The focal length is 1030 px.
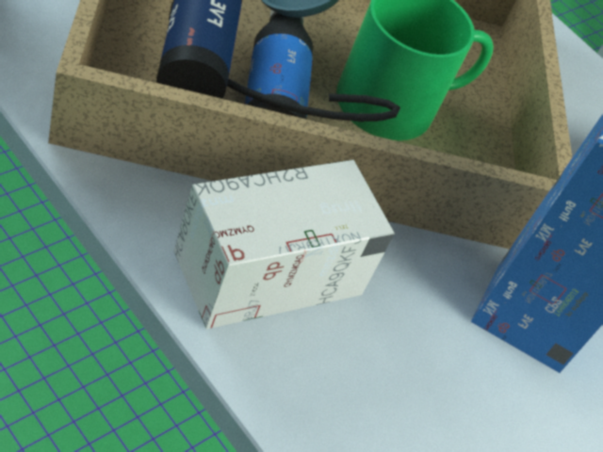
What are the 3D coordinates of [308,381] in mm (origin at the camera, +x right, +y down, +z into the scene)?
(5, 108, 716)

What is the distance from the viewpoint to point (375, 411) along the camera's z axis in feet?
2.348

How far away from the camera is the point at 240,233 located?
0.682 m

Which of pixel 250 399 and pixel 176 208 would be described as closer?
pixel 250 399

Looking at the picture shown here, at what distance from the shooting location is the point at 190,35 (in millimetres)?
771

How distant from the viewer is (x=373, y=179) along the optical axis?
31.24 inches

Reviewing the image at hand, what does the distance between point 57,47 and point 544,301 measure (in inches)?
17.33

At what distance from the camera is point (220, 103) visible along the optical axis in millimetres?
755

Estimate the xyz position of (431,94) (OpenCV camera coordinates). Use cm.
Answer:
(10.7, -10.8, 85.1)

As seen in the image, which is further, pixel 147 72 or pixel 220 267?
pixel 147 72

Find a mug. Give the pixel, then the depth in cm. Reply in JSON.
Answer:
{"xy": [408, 67], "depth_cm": 82.2}

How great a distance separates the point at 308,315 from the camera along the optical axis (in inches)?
29.57

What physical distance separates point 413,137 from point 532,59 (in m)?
0.134

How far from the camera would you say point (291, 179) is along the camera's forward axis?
2.375ft

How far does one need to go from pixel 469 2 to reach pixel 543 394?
1.388ft

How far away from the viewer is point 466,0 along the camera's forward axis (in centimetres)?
100.9

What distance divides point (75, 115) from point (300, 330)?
0.229 m

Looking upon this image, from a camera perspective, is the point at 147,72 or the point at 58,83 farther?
the point at 147,72
